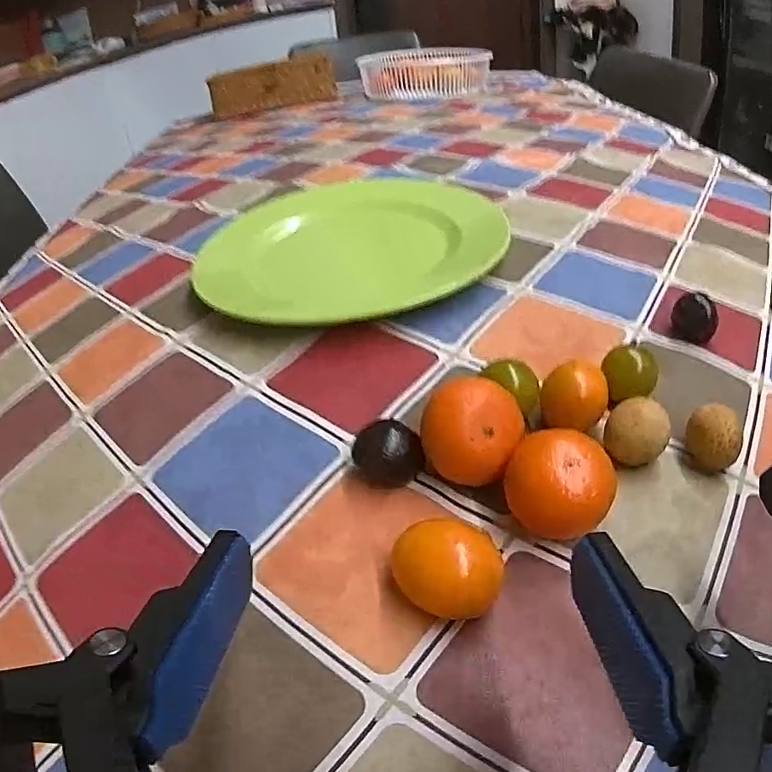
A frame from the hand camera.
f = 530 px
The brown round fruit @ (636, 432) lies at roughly 7.6 in from the camera.
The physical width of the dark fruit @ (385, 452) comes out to 1.0 in.
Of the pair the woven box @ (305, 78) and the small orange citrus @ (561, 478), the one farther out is the woven box.
